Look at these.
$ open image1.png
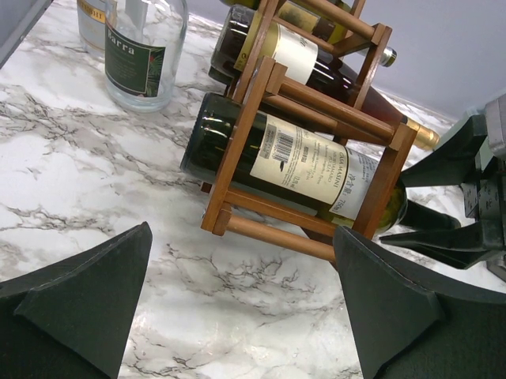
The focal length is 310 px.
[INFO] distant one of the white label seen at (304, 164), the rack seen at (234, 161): The white label.
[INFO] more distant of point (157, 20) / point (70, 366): Point (157, 20).
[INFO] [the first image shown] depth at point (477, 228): 23.1 cm.
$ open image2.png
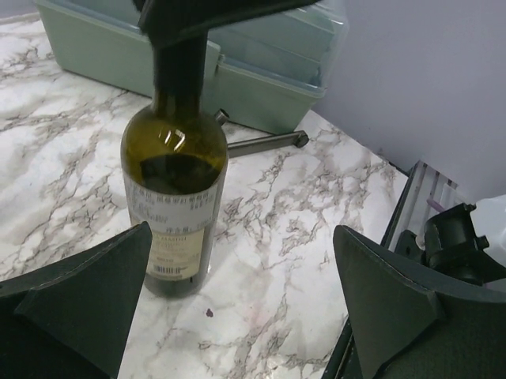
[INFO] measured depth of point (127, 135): 19.6 cm.
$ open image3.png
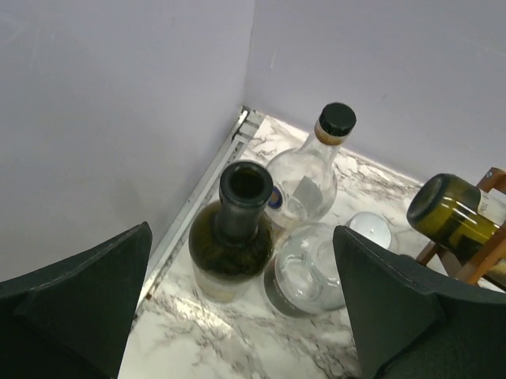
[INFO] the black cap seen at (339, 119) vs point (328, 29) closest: The black cap seen at (339, 119).
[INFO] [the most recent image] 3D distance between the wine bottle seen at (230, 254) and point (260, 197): 8.7 cm.
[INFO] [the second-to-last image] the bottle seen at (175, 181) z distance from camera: 19.2 cm.
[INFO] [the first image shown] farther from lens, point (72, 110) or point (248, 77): Point (72, 110).
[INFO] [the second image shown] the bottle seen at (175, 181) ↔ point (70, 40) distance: 38.8 cm.
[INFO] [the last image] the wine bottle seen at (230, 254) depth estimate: 24.0 cm.
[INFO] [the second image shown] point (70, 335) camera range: 8.5 cm.
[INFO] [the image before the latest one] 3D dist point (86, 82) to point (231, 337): 44.4 cm.
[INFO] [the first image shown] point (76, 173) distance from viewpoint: 36.1 cm.
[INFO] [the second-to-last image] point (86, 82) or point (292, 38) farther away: Point (86, 82).
